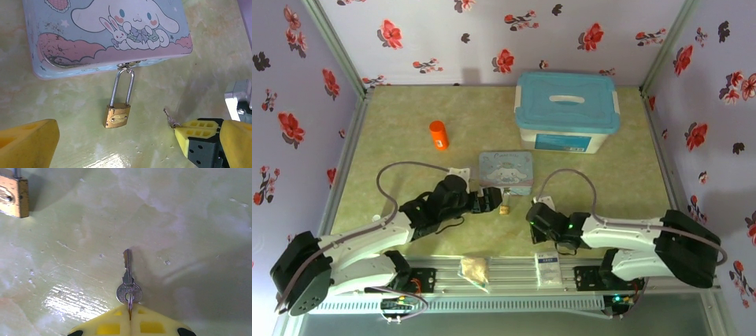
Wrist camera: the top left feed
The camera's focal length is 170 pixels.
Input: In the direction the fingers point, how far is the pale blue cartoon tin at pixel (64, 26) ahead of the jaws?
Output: Something like 5.0 centimetres.
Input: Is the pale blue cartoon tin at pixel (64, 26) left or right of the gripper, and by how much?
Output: 5.5 centimetres to the left or so.
